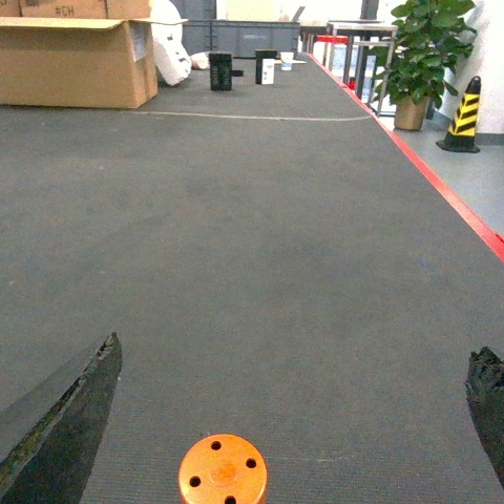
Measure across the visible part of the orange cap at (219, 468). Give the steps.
True span ~ 4.7 cm
Opposite edges: (179, 468), (267, 468)
Span in pixels = 267 - 179 = 88 px
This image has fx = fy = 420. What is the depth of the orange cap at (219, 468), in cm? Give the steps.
Depth = focal length * true span / span in pixels = 420 * 4.7 / 88 = 22.4 cm
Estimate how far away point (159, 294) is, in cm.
48.3
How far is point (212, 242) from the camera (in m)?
0.596
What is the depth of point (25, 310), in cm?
45.4
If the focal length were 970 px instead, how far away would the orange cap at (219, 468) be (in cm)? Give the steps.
Depth = focal length * true span / span in pixels = 970 * 4.7 / 88 = 51.8 cm
